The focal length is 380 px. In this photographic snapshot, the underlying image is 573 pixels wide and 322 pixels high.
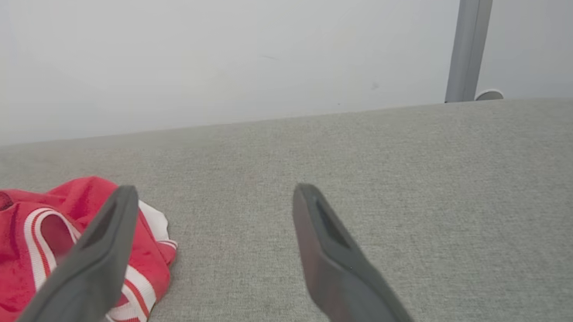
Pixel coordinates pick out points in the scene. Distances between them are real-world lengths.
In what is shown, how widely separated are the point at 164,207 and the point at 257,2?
342mm

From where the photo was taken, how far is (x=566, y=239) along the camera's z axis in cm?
28.1

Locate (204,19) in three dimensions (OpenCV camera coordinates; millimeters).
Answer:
(-115, -204, 534)

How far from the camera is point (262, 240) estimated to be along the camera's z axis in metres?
0.287

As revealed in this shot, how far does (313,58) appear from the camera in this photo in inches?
22.87

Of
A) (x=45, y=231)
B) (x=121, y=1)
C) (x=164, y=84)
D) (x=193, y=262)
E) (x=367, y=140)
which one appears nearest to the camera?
(x=45, y=231)

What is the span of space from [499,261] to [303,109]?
0.396 meters

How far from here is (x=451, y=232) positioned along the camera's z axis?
288 millimetres

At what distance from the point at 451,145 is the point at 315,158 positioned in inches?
4.65

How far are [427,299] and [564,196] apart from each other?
0.478 ft

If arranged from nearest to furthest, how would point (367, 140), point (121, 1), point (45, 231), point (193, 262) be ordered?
point (45, 231) < point (193, 262) < point (367, 140) < point (121, 1)

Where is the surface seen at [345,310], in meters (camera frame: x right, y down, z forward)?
(0.011, 0.027, 0.078)

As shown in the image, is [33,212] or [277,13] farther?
[277,13]

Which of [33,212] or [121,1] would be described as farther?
[121,1]

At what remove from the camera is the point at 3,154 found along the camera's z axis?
43.2 cm

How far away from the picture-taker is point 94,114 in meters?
0.597

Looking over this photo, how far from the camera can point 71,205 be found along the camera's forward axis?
0.810 feet

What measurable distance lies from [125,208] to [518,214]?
28.7cm

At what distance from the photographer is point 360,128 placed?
0.412 meters

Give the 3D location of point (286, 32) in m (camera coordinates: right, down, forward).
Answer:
(0.001, -0.186, 0.556)

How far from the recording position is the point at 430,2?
1.813 feet

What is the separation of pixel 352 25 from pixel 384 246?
376 millimetres
